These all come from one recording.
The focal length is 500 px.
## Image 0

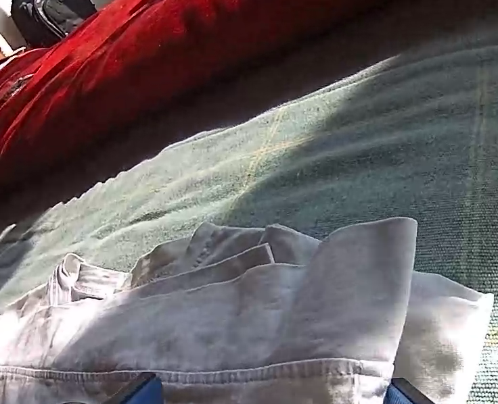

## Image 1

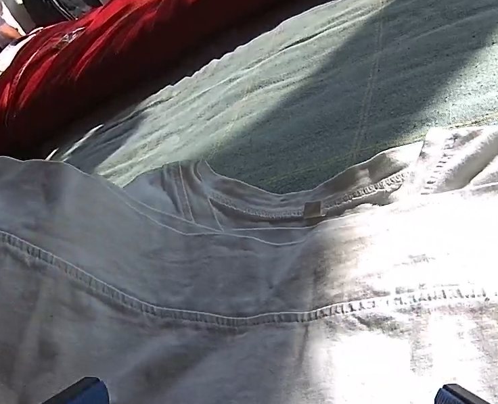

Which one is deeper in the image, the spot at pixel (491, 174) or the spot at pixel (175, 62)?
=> spot at pixel (175, 62)
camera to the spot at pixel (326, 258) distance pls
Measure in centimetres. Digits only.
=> 25.8
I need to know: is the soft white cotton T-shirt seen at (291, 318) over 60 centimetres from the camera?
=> no
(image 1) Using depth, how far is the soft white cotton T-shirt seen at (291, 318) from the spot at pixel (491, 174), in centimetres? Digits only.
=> 12.3
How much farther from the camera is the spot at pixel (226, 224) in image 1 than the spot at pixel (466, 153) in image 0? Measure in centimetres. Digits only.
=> 12.3
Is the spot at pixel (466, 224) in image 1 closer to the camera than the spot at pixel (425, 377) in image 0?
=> no
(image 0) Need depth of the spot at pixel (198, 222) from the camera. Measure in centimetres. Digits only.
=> 33.6
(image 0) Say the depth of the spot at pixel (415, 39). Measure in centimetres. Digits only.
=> 33.4
